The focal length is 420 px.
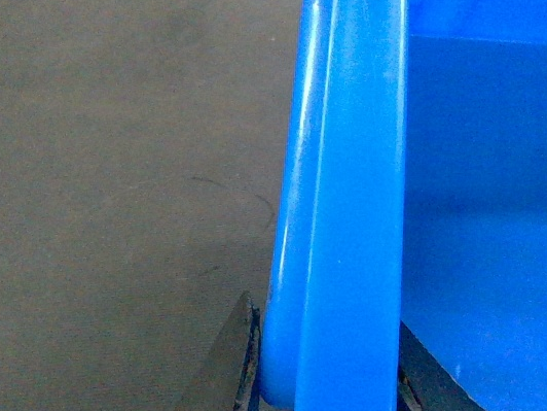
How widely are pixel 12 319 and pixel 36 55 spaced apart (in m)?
0.38

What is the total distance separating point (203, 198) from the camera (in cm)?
40.1

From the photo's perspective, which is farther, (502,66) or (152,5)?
(152,5)

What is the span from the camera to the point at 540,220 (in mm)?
234

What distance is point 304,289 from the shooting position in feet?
0.22

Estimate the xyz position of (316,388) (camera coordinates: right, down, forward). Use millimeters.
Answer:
(6, 27, 61)

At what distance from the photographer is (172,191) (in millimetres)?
407

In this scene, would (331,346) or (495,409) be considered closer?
(331,346)

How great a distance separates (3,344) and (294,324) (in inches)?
13.42

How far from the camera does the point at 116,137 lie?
1.486ft

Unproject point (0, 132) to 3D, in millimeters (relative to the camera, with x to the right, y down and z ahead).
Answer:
(-310, -83, 472)

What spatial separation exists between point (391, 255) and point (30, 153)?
1.566ft

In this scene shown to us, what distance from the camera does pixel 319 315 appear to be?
0.210 ft

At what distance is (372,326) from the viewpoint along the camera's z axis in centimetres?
6.4

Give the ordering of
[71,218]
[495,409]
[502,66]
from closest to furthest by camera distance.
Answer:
[495,409]
[502,66]
[71,218]

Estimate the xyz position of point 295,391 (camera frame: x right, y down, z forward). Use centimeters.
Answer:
(0.3, 2.9, 6.4)

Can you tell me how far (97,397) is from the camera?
0.30 m

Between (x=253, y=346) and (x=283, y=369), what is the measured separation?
1.3 centimetres

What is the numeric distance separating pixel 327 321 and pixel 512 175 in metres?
0.23

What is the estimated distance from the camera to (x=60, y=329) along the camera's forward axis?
327 mm

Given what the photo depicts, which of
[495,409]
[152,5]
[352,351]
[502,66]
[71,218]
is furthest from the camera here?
[152,5]

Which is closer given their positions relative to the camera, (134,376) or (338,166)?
(338,166)

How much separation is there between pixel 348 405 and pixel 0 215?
0.44m
